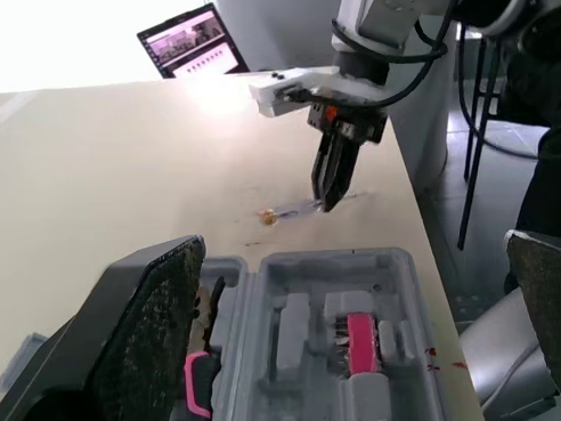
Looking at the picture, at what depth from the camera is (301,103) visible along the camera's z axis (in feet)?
1.116

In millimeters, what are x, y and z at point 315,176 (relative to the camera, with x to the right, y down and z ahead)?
(31, -29, 383)

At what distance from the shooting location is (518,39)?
1.082ft

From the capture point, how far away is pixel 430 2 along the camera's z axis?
1.010 feet

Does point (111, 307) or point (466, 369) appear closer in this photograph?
point (111, 307)

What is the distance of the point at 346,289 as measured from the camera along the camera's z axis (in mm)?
324

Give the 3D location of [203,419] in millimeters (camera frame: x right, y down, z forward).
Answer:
(-42, 115, 253)

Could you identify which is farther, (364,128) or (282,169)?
(282,169)

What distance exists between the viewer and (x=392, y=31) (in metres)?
0.327

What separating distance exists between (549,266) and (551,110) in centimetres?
89.8

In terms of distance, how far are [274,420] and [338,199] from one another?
18.9 cm

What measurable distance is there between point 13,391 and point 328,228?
343 mm

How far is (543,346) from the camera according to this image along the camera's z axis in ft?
0.285

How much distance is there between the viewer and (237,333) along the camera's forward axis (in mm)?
290

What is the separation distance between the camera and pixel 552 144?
2.707ft

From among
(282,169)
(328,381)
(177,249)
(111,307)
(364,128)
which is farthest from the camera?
(282,169)

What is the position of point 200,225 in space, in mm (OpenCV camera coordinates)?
(-71, 13, 417)

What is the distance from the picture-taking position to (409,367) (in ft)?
0.868

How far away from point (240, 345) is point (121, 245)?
0.175 meters

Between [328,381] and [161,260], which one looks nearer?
[161,260]

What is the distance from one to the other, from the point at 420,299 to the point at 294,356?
9.2 centimetres

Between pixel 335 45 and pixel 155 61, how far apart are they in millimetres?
738

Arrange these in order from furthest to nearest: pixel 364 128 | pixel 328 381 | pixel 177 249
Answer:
pixel 364 128, pixel 328 381, pixel 177 249
